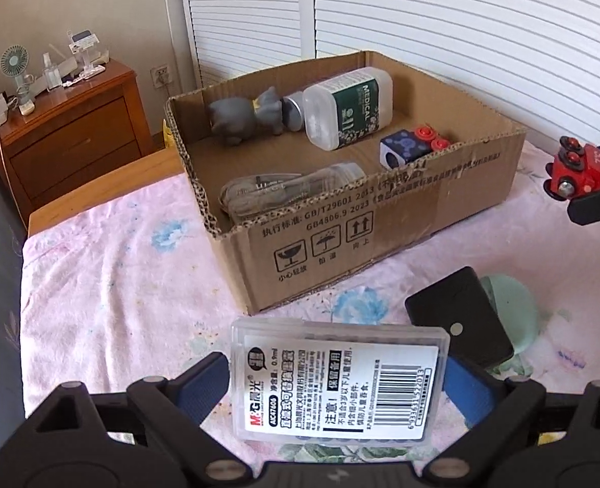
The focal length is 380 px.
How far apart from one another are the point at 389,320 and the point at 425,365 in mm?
105

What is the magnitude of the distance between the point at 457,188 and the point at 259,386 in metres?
0.20

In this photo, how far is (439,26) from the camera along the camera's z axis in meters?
0.52

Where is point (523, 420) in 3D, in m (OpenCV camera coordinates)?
(0.049, 0.039, 0.067)

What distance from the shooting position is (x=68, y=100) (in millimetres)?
836

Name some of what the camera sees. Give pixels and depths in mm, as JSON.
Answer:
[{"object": "wooden nightstand", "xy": [71, 140], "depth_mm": 900}, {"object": "open cardboard box", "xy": [368, 230], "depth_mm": 245}, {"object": "blue block", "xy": [403, 149], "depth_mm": 301}, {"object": "medical bottle", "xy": [347, 106], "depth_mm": 330}, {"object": "barcode label", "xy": [342, 384], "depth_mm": 138}, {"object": "mint-green case", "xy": [516, 308], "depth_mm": 209}]

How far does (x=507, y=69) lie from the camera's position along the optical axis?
1.537 feet

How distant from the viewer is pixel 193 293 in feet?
0.89

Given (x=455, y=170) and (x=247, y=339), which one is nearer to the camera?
(x=247, y=339)

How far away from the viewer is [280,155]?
363mm

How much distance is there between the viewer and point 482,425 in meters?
0.07

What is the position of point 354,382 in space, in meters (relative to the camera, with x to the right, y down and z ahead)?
(0.020, 0.052, 0.137)

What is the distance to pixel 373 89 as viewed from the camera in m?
0.34

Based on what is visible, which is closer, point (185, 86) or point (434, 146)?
point (434, 146)

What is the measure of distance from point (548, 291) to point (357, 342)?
0.19 meters

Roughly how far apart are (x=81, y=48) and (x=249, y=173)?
38.41 inches

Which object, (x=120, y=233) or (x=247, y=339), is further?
(x=120, y=233)

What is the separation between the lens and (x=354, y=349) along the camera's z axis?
137 millimetres
